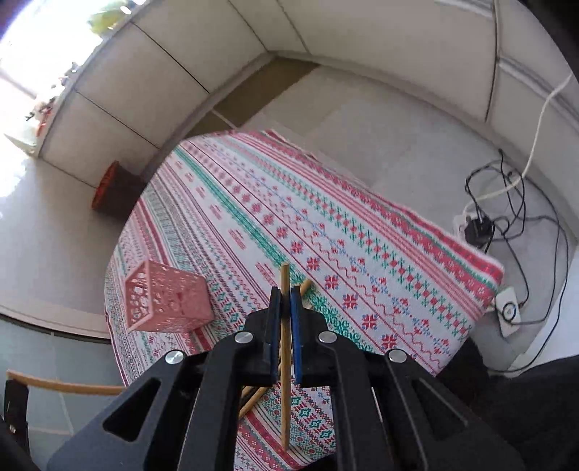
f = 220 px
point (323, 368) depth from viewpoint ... 0.068 metres
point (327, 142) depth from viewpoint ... 0.611 metres
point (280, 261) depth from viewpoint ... 0.258 metres
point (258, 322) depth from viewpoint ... 0.094 metres
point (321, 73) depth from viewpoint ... 0.742 metres
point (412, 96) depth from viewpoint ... 0.520 metres
